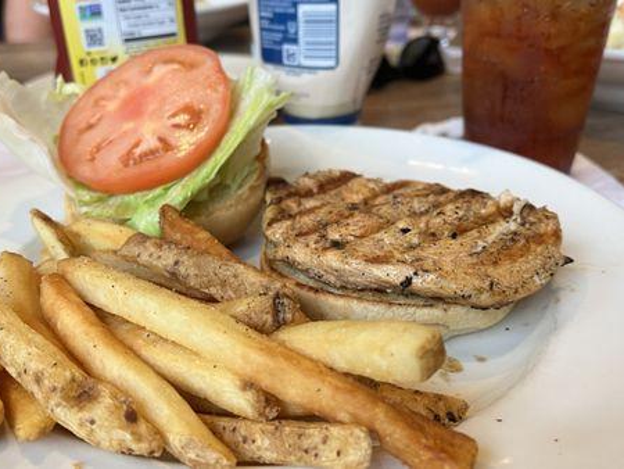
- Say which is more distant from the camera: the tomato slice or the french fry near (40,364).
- the tomato slice
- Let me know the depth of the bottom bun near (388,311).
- 32.9 centimetres
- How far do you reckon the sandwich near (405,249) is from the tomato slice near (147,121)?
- 13.7 centimetres
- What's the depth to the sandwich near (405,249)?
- 33.2 centimetres
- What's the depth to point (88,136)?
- 40.9 centimetres
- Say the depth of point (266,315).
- 29.8 centimetres
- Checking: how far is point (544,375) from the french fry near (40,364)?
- 16.0 centimetres
